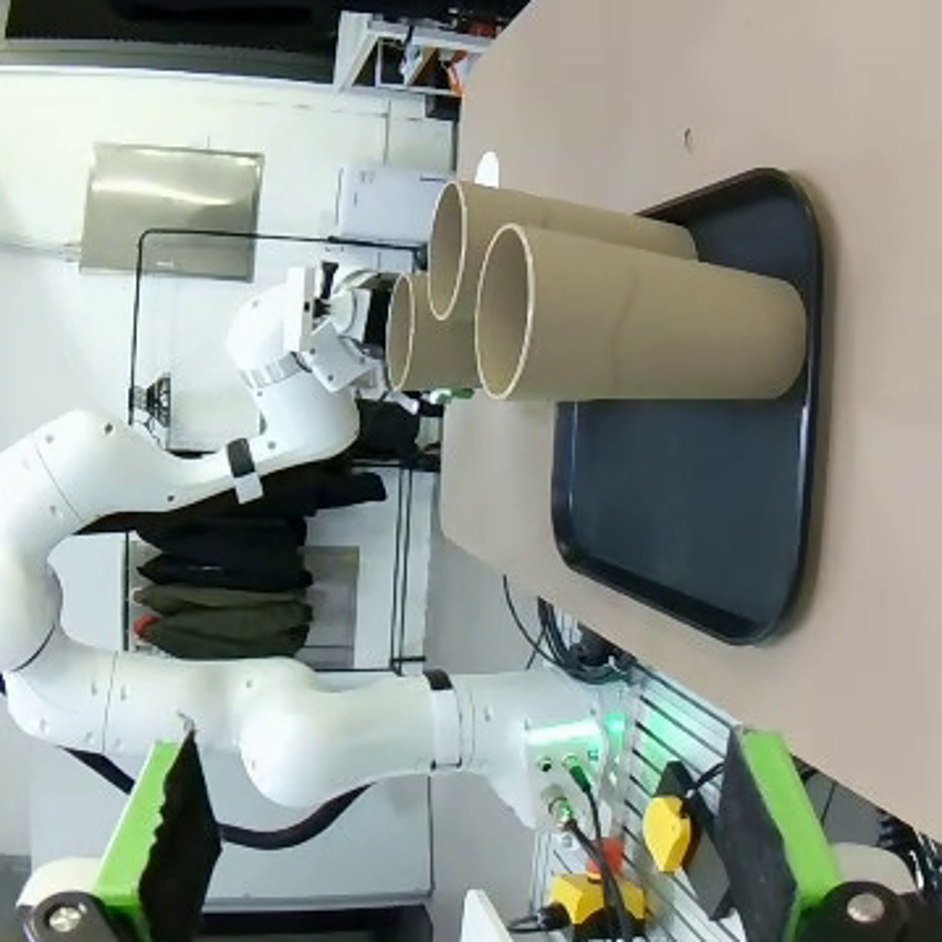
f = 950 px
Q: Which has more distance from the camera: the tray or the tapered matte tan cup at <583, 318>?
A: the tray
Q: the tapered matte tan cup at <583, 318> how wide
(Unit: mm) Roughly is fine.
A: 70 mm
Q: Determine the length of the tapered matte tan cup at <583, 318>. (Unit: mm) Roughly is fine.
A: 170 mm
